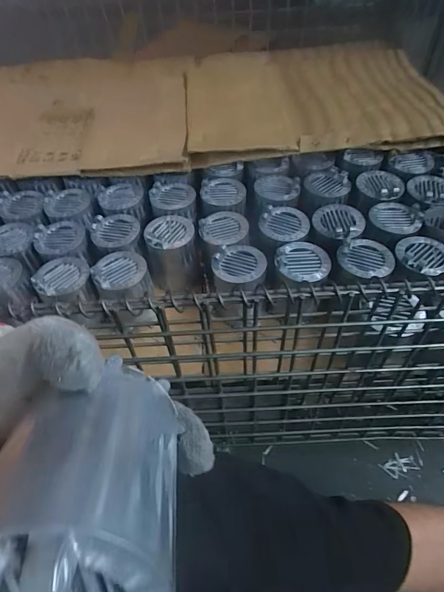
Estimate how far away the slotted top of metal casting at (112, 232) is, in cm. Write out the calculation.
Opposite edges: (89, 232), (141, 232)
Physical size: about 9.1 cm
Apparent size = 141 - 89 = 52 px
Focal length: about 370 px
Depth = focal length * physical size / apparent size = 370 * 9.1 / 52 = 64.8 cm
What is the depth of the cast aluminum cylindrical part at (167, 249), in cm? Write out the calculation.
Opposite edges: (167, 215), (175, 292)
Physical size: about 14.3 cm
Apparent size = sqrt((175 - 167)^2 + (292 - 215)^2) = 77 px
Depth = focal length * physical size / apparent size = 370 * 14.3 / 77 = 68.7 cm
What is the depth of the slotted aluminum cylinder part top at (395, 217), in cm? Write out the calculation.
Opposite edges: (368, 213), (422, 224)
Physical size: about 9.5 cm
Apparent size = sqrt((422 - 368)^2 + (224 - 213)^2) = 55 px
Depth = focal length * physical size / apparent size = 370 * 9.5 / 55 = 63.9 cm
